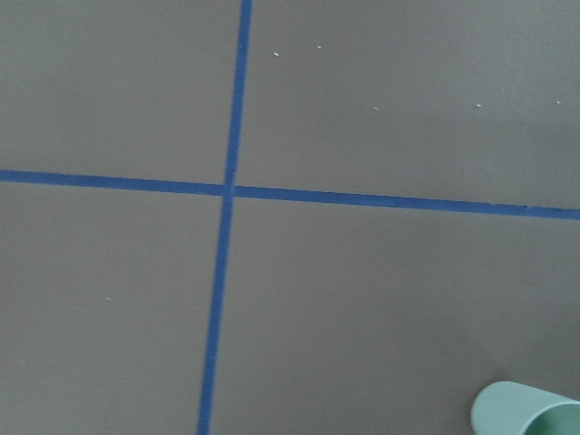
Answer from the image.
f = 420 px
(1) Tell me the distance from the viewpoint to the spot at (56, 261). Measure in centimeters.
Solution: 36.7 cm
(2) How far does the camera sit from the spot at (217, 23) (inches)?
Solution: 15.4 in
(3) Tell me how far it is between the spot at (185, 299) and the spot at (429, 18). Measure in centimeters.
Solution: 34.4 cm
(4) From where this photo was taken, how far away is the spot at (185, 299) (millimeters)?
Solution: 368 mm
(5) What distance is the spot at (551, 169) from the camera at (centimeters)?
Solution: 38.8 cm
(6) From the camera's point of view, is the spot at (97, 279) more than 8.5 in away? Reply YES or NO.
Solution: YES
